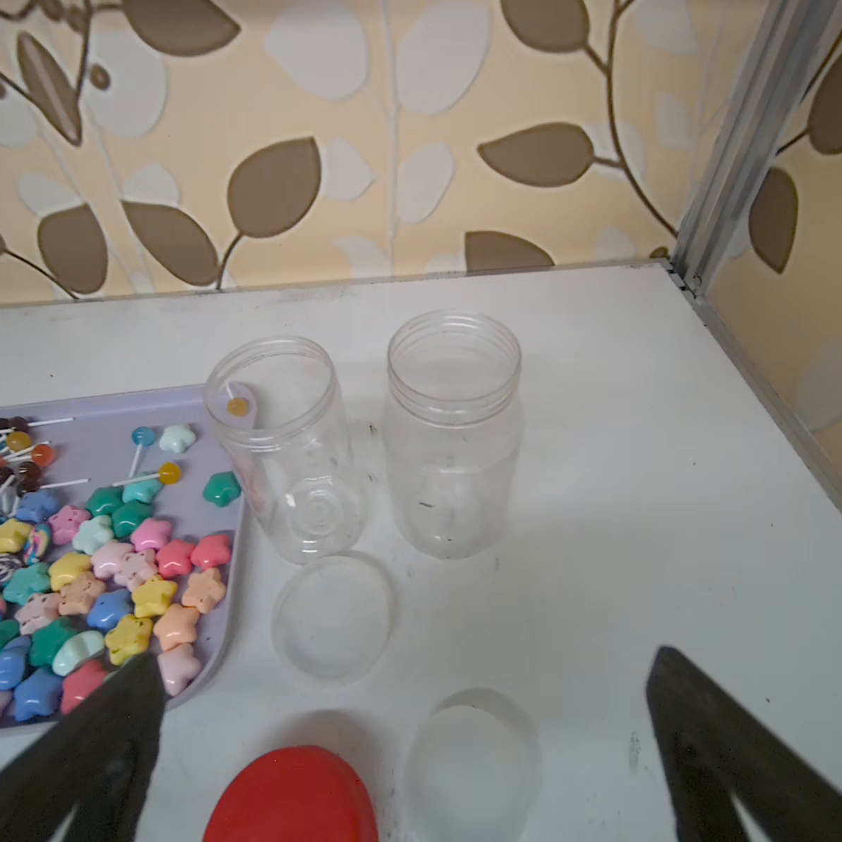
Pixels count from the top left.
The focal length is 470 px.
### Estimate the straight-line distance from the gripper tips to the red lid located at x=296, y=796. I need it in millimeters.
145

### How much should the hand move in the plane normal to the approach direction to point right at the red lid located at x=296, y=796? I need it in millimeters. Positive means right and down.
(-41, 131)

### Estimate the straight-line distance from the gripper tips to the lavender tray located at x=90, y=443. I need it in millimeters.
368

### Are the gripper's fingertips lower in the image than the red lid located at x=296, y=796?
no

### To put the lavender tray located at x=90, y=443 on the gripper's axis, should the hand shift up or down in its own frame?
down

